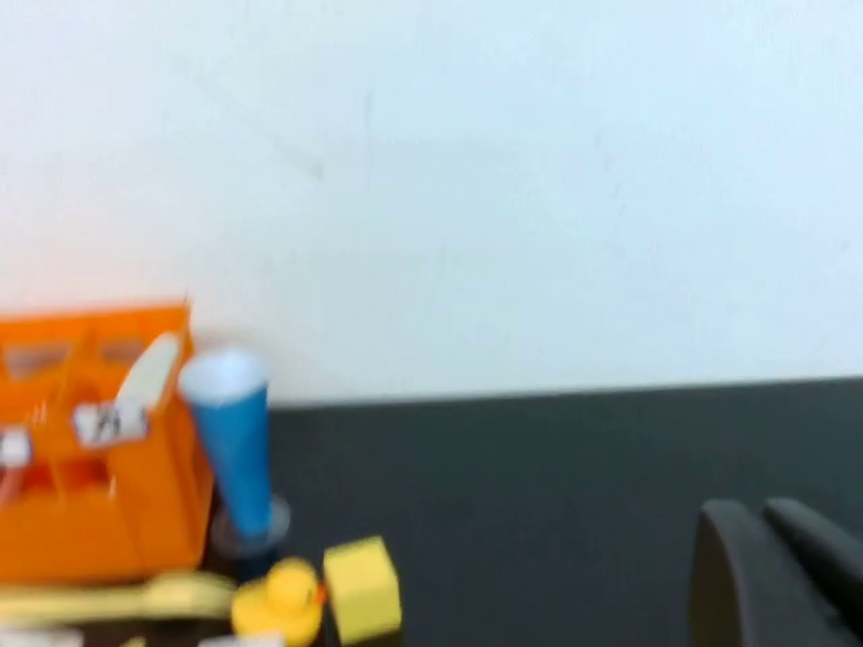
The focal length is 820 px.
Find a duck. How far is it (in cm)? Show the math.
Pixel: (283, 603)
Edges: (237, 589), (323, 609)
Apparent size = √((323 - 237)² + (609 - 589)²) = 88 px
Real size ≈ 5.5 cm
Distance from the camera = focal length × real size / apparent size = 820 × 5.5 / 88 = 51.2 cm
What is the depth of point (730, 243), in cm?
65.7
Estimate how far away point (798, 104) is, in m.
0.60
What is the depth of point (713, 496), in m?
0.59
